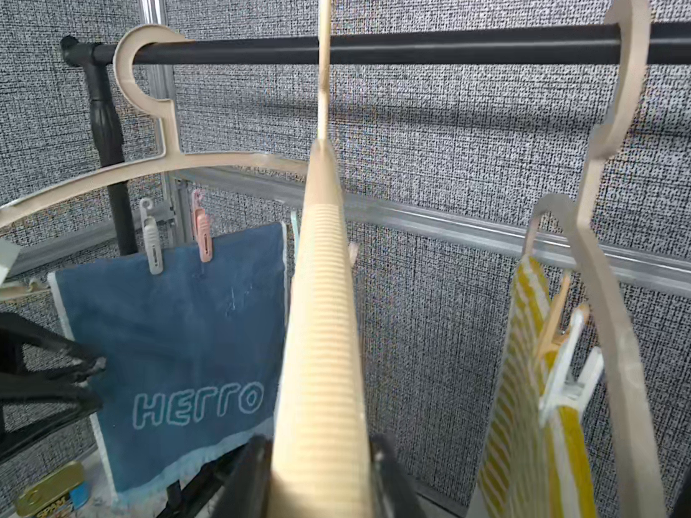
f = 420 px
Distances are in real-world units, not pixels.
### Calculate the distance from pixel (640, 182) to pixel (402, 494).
approximately 53.1 cm

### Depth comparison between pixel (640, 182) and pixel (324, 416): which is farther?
pixel (640, 182)

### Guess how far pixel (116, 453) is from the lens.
approximately 48.6 cm

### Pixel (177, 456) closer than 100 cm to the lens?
yes

